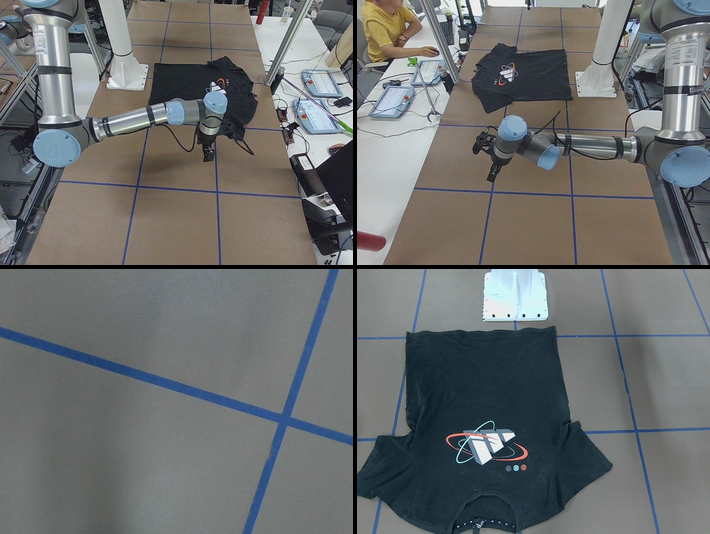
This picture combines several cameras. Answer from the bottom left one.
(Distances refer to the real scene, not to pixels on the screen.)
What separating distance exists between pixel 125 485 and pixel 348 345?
0.282 meters

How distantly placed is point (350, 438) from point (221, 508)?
160 millimetres

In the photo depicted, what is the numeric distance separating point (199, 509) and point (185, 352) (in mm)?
169

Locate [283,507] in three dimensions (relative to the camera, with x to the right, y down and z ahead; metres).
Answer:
(0.117, 0.117, 0.357)

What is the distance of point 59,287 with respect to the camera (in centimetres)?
33.1

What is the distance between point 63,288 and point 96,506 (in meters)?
0.231

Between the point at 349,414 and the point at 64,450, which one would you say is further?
the point at 349,414

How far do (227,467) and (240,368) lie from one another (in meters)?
0.108

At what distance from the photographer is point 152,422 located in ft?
1.122

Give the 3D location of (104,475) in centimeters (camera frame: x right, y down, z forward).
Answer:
(-7.7, 7.9, 34.0)

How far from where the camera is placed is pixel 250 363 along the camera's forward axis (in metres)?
0.348

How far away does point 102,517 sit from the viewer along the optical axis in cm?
34.1

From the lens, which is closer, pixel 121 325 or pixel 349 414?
pixel 121 325

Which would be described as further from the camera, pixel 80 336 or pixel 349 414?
pixel 349 414

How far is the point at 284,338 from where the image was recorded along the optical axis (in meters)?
0.350

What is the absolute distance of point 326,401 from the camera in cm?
35.6

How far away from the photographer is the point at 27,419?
0.331m

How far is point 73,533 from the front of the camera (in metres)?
0.339

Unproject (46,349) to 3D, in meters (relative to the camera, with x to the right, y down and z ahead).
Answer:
(-0.134, -0.054, 0.331)

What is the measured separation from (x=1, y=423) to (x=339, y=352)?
36.4cm

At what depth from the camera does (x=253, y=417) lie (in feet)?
1.150
